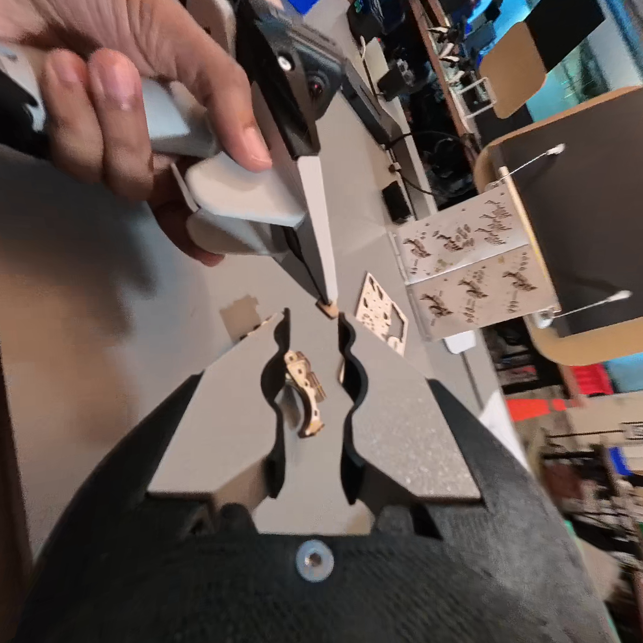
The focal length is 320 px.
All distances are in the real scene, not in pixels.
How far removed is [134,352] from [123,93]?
0.373ft

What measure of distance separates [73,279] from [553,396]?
3770 mm

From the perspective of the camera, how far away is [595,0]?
133.6cm

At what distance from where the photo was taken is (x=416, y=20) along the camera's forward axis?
1.83m

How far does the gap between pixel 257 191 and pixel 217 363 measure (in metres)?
0.08

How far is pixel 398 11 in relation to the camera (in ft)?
2.21

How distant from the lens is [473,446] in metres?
0.07

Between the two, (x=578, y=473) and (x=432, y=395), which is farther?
(x=578, y=473)

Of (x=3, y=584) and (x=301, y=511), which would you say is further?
(x=301, y=511)

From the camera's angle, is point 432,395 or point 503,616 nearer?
point 503,616

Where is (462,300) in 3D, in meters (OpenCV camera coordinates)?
(0.195, -0.027, 0.447)

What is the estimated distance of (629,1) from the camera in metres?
4.76

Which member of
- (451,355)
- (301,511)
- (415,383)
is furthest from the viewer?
(451,355)

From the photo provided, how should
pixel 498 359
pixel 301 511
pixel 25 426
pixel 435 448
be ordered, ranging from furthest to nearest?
pixel 498 359
pixel 301 511
pixel 25 426
pixel 435 448

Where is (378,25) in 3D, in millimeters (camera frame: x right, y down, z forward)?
(112, -578, 668)

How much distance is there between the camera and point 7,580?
0.356 ft

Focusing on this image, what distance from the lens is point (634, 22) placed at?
4.72m

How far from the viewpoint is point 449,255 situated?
46.1 centimetres

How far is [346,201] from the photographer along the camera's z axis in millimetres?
419

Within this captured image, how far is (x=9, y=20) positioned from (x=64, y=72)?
0.02 m

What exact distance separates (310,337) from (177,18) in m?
0.20

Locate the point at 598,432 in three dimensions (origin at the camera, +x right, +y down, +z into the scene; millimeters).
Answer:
(3888, 1581, 4430)

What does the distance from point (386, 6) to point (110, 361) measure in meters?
0.88
